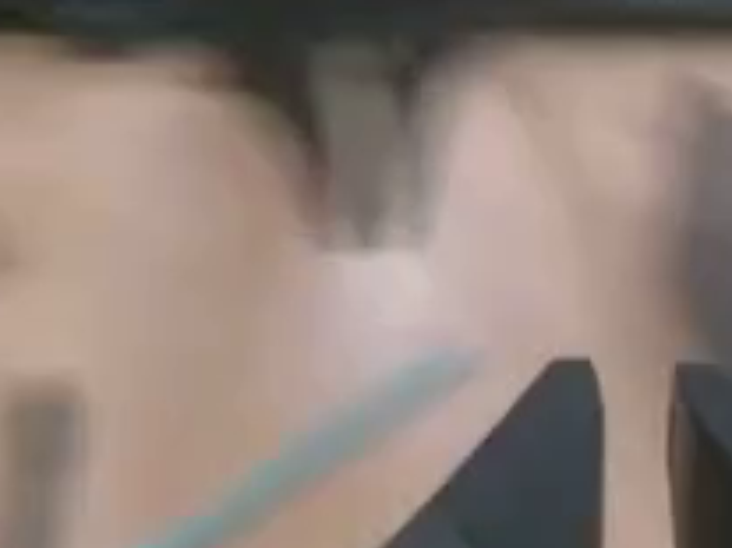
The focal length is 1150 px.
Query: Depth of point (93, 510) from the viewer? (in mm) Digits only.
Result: 403
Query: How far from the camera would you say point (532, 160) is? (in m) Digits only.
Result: 0.585
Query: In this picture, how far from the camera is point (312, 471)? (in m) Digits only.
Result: 0.419
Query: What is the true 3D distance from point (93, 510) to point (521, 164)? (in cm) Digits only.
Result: 28.2
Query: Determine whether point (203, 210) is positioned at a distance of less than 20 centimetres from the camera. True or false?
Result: false
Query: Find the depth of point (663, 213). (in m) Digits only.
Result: 0.554
